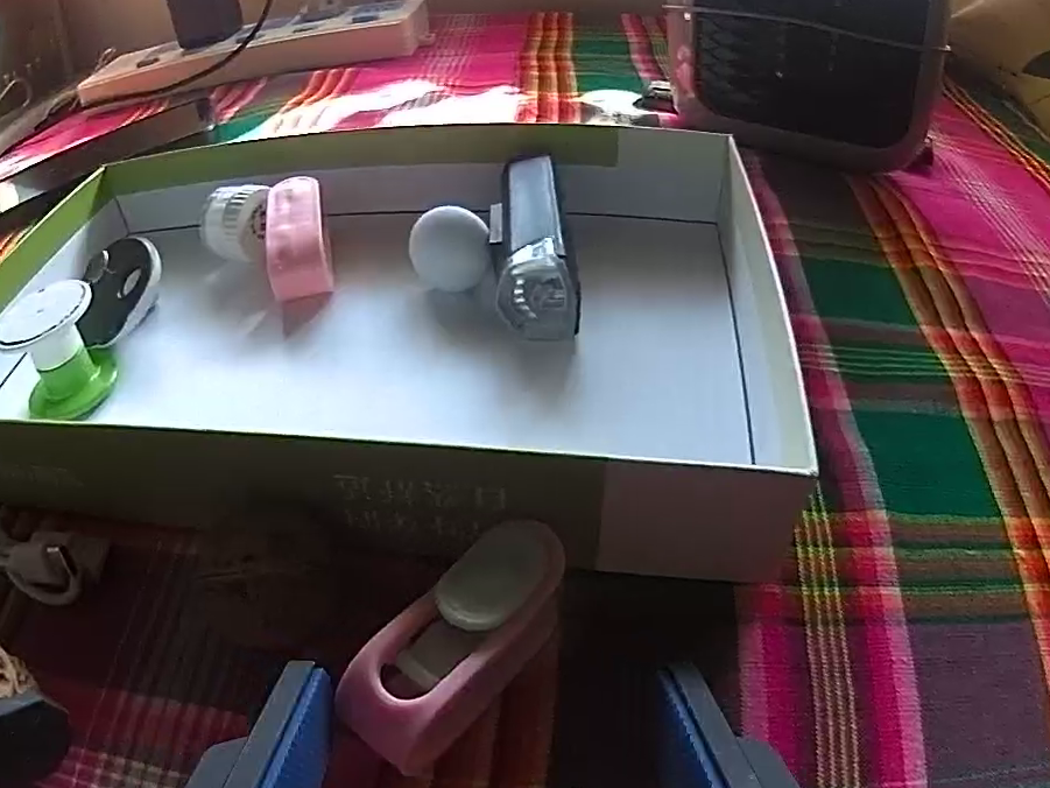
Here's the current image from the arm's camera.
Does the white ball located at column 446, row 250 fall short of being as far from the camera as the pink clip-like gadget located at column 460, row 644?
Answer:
no
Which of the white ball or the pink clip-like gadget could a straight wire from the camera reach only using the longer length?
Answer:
the white ball
